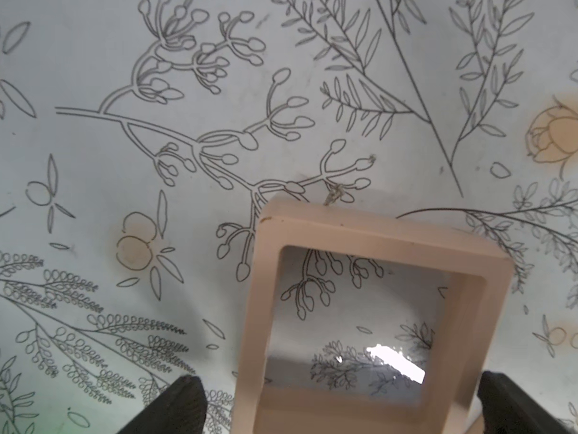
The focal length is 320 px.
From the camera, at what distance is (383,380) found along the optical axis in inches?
4.39

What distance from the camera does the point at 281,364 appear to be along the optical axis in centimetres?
11.3

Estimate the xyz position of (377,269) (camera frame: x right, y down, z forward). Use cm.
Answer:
(2.9, 1.6, 10.2)

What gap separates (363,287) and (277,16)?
7.9cm

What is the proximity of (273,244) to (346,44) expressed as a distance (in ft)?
0.181

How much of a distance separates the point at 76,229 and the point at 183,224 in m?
0.032

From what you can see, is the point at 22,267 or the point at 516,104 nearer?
the point at 516,104

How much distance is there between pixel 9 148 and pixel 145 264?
4.7cm

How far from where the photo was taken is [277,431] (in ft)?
0.332

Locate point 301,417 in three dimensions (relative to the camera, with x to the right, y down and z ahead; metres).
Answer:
(0.005, 0.061, 0.106)

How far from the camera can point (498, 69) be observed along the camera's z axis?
83mm

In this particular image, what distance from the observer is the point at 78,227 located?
10.6 centimetres

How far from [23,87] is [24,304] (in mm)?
62

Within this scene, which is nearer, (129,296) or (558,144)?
(558,144)

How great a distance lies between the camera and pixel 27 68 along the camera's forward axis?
9.6 cm

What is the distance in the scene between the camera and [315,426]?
0.341 feet

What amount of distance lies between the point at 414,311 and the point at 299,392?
48mm

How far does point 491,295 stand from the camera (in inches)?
3.20

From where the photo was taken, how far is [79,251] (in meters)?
0.108

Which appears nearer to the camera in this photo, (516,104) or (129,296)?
(516,104)

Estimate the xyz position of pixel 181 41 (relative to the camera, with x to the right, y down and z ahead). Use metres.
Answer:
(-0.028, -0.045, 0.090)
